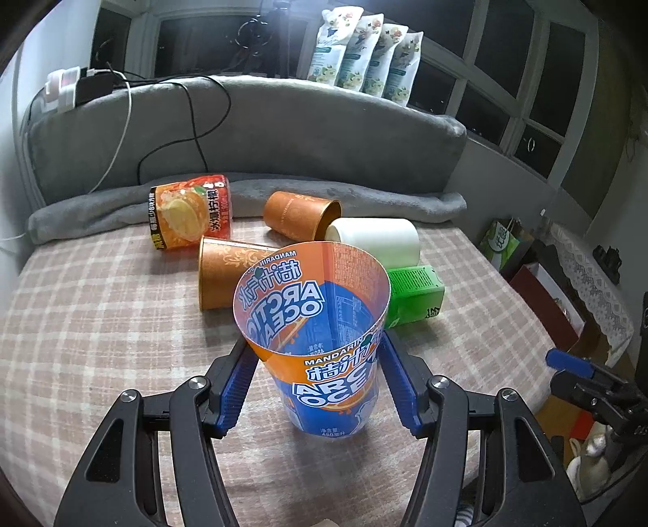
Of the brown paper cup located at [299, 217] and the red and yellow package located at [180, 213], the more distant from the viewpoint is the brown paper cup.
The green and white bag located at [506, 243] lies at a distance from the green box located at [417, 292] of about 59.7 cm.
